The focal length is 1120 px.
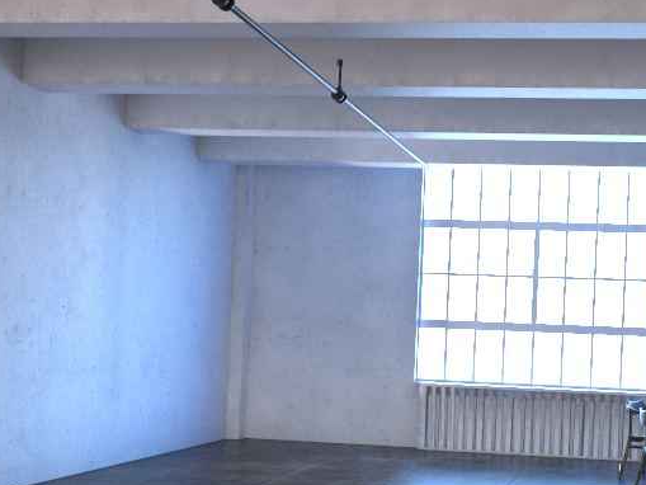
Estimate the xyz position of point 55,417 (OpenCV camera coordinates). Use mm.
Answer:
(-2449, 1617, 10625)

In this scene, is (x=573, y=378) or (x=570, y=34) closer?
(x=570, y=34)

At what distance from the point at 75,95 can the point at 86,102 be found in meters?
0.23

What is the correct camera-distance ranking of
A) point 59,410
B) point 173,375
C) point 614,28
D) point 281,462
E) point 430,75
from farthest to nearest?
point 173,375, point 281,462, point 59,410, point 430,75, point 614,28

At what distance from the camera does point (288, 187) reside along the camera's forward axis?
601 inches

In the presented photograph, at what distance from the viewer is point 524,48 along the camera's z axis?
898 centimetres

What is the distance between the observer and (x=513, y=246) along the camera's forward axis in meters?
14.5

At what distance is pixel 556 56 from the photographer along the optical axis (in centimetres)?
891

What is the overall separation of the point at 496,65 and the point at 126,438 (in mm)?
5765

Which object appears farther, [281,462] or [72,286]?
[281,462]

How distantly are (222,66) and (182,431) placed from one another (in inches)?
213

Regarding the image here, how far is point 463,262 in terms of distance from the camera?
577 inches

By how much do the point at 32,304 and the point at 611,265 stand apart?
7.34 meters

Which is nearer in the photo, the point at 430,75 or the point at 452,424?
the point at 430,75

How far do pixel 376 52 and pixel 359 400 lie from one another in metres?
6.53

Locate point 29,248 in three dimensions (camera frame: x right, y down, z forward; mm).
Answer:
(-2530, 66, 10207)

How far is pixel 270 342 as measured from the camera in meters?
15.1

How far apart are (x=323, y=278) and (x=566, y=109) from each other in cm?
513

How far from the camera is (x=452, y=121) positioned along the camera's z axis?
36.5 ft

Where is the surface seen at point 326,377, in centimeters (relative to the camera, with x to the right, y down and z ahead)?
(5, 179, 1489)

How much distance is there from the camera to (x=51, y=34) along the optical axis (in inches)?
329

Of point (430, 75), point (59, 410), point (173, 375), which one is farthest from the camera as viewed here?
point (173, 375)

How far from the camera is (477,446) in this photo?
14045mm
